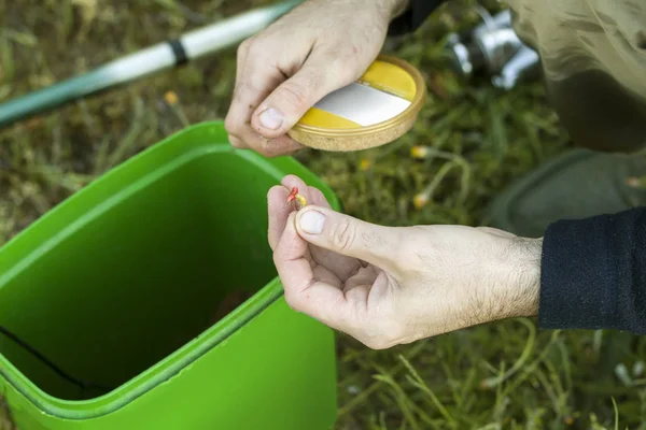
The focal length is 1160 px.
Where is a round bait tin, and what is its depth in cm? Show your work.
Pixel: (365, 109)
Endpoints: (299, 142), (423, 80)
Span in pixels = √((423 - 299)² + (142 - 80)²) = 139 px
Real span ≈ 8.1 cm
Depth = focal length · real span / span in pixels = 1160 · 8.1 / 139 = 67.6 cm
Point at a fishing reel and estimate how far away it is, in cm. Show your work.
Pixel: (492, 52)
Endpoints: (448, 38), (537, 66)
Span in pixels = √((537 - 448)² + (66 - 38)²) = 93 px
Real span ≈ 8.0 cm
Depth = focal length · real span / span in pixels = 1160 · 8.0 / 93 = 99.8 cm
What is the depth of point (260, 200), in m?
0.73
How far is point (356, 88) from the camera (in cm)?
69.7
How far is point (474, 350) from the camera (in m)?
0.83
